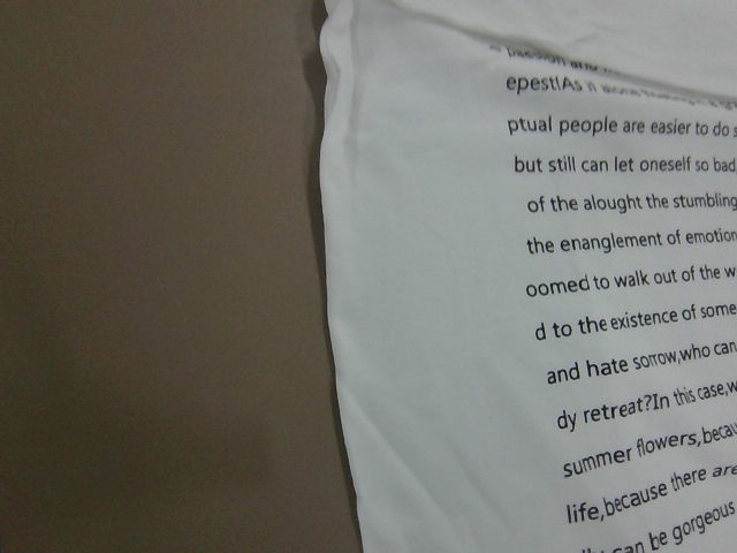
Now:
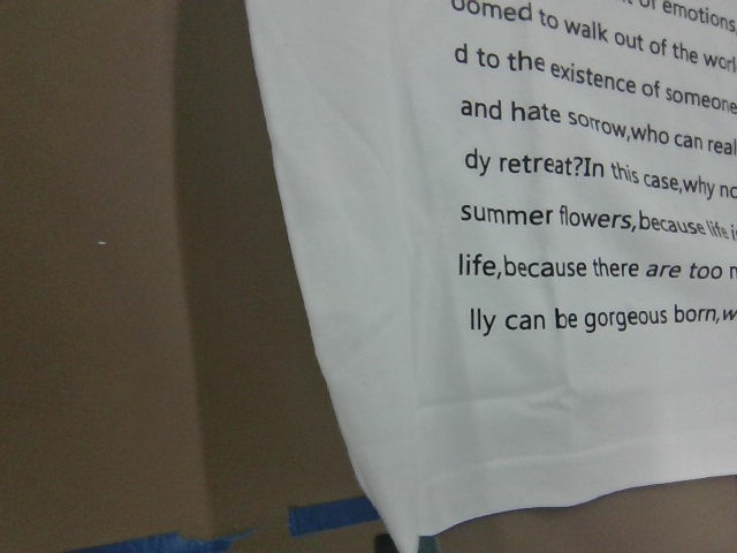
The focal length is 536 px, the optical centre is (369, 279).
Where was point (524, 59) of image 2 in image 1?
[591, 325]
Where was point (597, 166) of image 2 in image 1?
[661, 400]
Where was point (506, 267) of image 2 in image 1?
[607, 513]
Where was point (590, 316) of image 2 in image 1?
[677, 533]
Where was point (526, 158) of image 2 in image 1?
[605, 407]
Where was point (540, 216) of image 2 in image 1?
[625, 457]
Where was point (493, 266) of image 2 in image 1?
[597, 515]
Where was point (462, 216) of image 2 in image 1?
[566, 478]
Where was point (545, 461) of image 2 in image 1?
out of view
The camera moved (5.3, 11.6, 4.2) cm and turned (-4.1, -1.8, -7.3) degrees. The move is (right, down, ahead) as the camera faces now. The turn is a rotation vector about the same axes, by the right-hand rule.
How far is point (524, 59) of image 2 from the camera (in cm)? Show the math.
In image 1: (591, 325)
Lens distortion: small
With the camera's turn undone = (591, 325) rotated by (4.1, 1.8, 7.3) degrees = (604, 316)
Disparity in y = 316 - 59 = 257 px
Pixels from centre = 316 - 279 = 37 px
Depth = (focal length · move down - pixels from centre · move ahead) / disparity = (536 · 11.6 - 37 · 4.2) / 257 = (6217.6 - 155.4) / 257 = 6062.2 / 257 = 23.6 cm
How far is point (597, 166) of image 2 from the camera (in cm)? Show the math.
In image 1: (661, 400)
Lens distortion: small
With the camera's turn undone = (661, 400) rotated by (4.1, 1.8, 7.3) degrees = (663, 399)
Disparity in y = 399 - 166 = 233 px
Pixels from centre = 399 - 279 = 120 px
Depth = (focal length · move down - pixels from centre · move ahead) / disparity = (536 · 11.6 - 120 · 4.2) / 233 = (6217.6 - 504) / 233 = 5713.6 / 233 = 24.5 cm
